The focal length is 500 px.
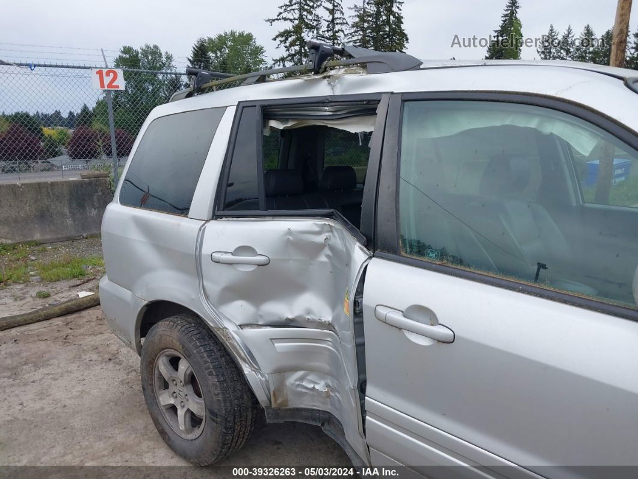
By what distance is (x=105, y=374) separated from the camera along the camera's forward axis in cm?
363

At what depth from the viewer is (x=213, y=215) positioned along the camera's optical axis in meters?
2.38

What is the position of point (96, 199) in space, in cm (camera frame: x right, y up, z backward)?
(-334, 60, -749)

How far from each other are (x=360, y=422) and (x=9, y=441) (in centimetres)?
219

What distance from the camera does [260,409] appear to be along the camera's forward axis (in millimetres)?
2477

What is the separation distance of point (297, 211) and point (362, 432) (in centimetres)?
94

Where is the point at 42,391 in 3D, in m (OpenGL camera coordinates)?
(-1.89, -1.04, -3.41)

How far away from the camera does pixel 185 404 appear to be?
102 inches

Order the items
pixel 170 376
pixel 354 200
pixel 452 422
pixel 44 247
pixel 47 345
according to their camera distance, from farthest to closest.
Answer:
pixel 44 247 > pixel 47 345 > pixel 354 200 > pixel 170 376 > pixel 452 422

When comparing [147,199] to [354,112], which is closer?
[354,112]

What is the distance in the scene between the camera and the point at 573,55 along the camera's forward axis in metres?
18.3

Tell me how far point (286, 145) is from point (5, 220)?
532 centimetres

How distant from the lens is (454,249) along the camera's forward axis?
5.49ft

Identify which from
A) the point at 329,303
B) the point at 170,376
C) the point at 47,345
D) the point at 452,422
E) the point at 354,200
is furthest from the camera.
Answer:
the point at 47,345

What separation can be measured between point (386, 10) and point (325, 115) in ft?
86.7

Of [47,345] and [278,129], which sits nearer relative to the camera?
[278,129]

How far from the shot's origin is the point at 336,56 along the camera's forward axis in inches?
97.7

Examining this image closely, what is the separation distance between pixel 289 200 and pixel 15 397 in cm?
230

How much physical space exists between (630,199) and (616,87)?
334mm

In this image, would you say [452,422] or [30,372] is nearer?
[452,422]

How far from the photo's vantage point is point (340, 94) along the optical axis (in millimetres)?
2100

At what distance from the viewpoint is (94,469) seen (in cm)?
260

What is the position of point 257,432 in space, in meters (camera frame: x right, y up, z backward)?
(-0.34, -1.05, -2.71)
